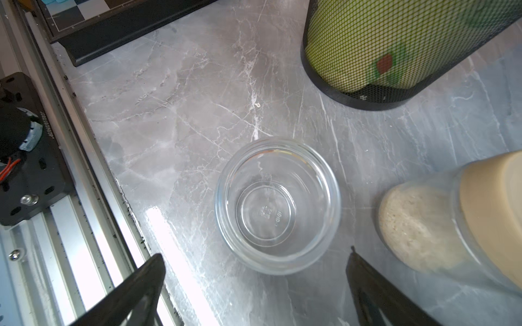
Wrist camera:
What left-right shift would put the TCP in line with the jar located at (446, 214) (cm)? No need to be exact. -> right by 13
What's the camera's distance to the jar located at (446, 214) (cm)? No need to be exact. Just the number. -> 13
